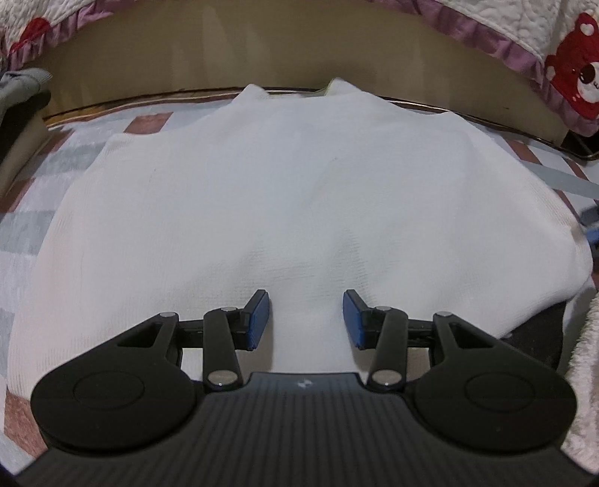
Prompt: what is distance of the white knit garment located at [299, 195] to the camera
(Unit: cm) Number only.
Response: 23

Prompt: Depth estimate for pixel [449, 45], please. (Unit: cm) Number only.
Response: 32

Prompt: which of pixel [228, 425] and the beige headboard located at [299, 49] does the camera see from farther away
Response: beige headboard located at [299, 49]

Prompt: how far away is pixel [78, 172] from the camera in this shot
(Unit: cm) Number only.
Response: 27

